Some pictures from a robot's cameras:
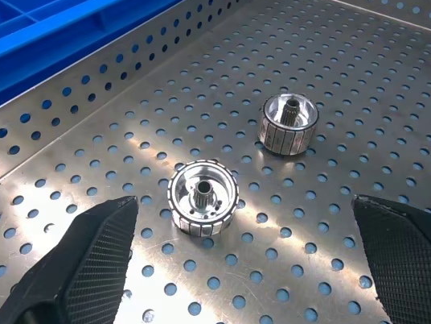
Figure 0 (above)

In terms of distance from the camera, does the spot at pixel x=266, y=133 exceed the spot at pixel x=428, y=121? No.
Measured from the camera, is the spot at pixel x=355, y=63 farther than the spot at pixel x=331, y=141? Yes.
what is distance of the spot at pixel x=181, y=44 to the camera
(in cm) 31.1 centimetres.
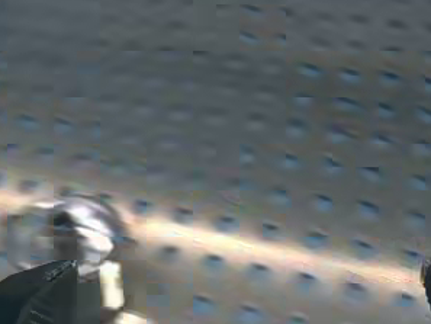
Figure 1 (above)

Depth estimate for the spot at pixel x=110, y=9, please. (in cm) 34.4 centimetres.
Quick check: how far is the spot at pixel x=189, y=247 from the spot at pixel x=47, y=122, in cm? 10.7 centimetres.
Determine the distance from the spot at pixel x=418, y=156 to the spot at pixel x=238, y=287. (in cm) 10.3 centimetres.
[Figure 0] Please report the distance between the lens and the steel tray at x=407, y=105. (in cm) 27.7 centimetres.
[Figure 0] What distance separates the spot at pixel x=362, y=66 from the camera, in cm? 31.2 centimetres.
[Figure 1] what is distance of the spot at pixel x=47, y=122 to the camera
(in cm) 29.6 centimetres.
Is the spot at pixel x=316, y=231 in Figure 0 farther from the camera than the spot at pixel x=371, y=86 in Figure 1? No.
